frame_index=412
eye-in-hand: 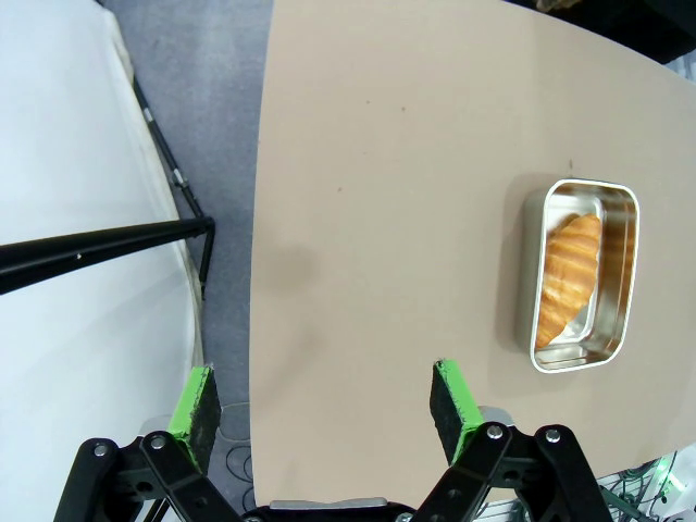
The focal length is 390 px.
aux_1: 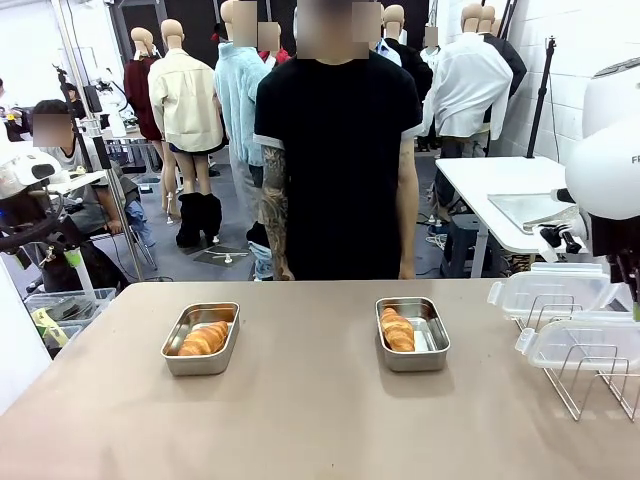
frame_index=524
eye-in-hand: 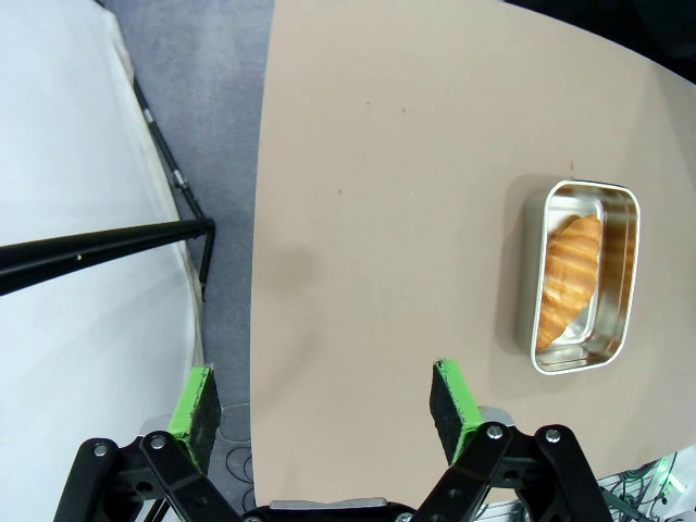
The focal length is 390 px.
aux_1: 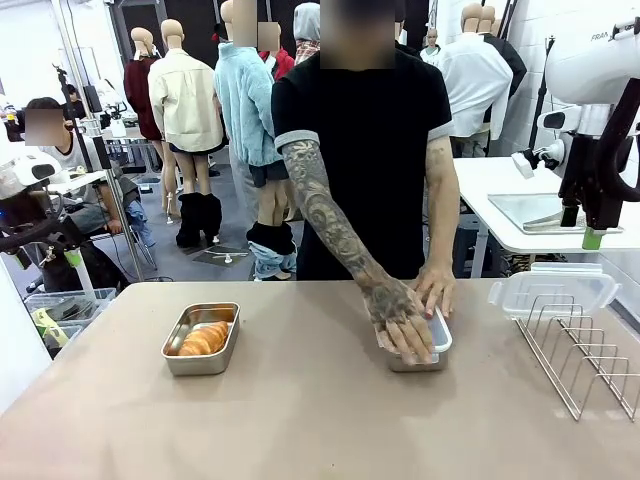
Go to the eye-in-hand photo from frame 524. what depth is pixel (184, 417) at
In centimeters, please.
10.8
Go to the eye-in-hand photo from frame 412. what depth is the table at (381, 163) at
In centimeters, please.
35.1
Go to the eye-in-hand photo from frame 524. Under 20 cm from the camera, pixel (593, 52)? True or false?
false
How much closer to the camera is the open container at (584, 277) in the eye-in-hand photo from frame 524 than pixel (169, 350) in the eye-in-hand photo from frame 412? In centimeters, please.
59.7
